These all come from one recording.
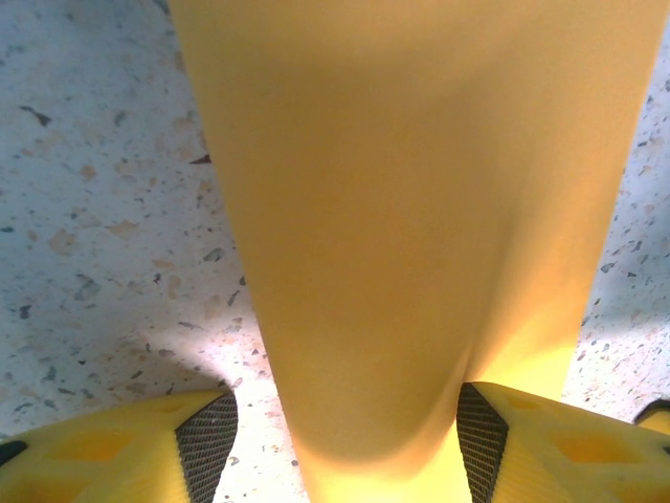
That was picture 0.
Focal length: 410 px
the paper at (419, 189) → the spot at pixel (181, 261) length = 4.5 centimetres
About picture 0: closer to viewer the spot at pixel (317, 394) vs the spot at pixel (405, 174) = The spot at pixel (405, 174)
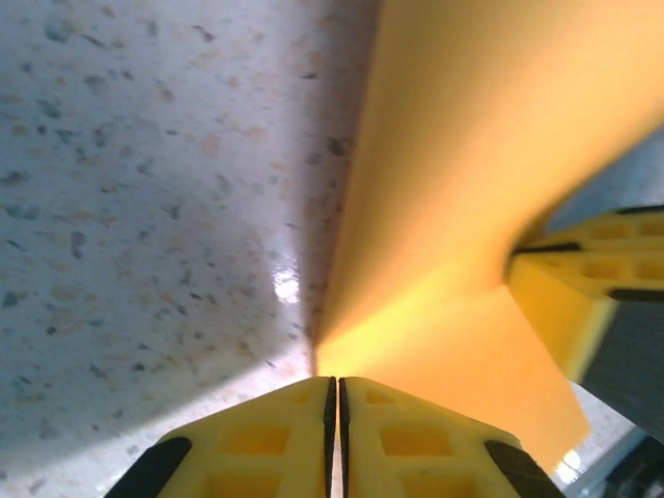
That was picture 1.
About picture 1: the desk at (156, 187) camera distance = 7.4 centimetres
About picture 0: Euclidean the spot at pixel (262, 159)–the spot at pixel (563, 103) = 5.8 centimetres
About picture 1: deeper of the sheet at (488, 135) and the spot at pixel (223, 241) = The sheet at (488, 135)
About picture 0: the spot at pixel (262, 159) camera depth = 6.5 centimetres
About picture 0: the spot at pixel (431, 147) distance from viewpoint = 7.3 centimetres
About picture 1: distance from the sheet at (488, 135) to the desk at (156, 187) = 8.5 centimetres
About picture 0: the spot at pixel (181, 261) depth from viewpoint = 7.0 centimetres
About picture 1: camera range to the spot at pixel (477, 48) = 9.4 centimetres
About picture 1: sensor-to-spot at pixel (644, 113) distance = 15.6 centimetres
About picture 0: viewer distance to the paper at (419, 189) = 7.6 centimetres
